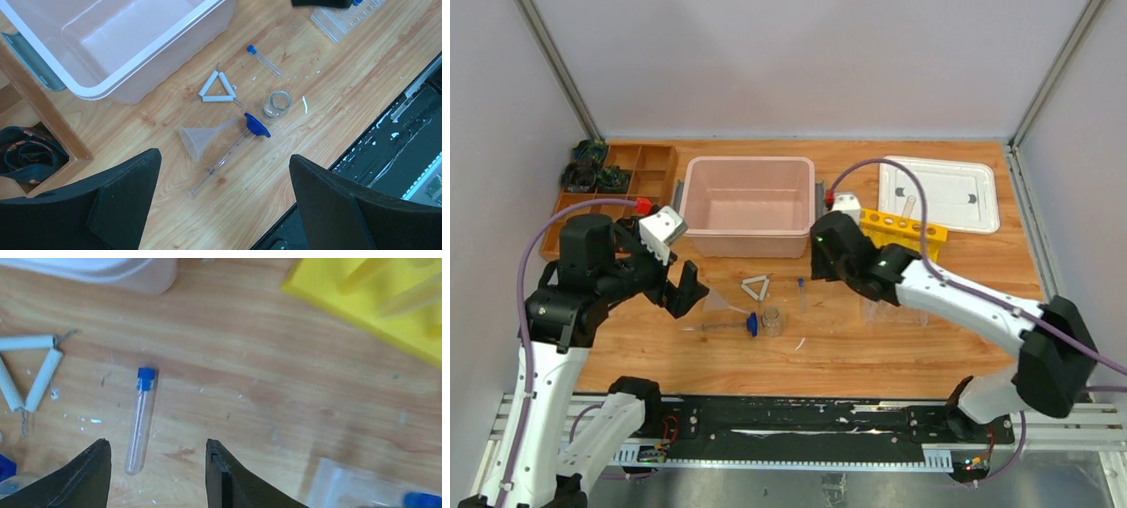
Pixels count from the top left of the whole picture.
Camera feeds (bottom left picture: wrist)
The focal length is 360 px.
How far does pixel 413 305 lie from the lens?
22.5 centimetres

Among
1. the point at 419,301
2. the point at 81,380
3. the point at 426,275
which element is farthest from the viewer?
the point at 81,380

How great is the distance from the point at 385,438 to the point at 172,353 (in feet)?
0.544

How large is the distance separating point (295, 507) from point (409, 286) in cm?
22.7

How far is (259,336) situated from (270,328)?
1.0 centimetres

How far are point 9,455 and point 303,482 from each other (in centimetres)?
23.9

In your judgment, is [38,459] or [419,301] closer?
[419,301]

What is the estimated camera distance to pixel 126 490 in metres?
0.279

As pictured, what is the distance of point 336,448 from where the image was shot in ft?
0.900

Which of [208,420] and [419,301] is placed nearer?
[419,301]

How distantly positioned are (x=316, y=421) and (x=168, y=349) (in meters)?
0.123

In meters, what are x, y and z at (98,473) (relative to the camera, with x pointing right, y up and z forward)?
(-0.040, -0.029, 0.113)

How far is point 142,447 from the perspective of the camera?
0.912ft

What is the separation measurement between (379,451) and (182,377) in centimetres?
15.3

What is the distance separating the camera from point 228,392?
0.277 metres

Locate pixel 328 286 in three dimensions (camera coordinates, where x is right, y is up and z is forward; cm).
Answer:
(7.2, 6.5, 26.1)

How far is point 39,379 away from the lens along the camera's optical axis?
272 millimetres

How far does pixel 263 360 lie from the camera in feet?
0.907

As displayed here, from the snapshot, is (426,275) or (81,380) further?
(81,380)

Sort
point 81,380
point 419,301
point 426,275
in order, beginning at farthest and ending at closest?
point 81,380, point 426,275, point 419,301

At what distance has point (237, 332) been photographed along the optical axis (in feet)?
0.909

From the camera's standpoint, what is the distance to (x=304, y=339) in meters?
0.276

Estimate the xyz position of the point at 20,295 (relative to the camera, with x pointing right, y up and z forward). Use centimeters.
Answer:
(-16.5, 7.3, 28.2)
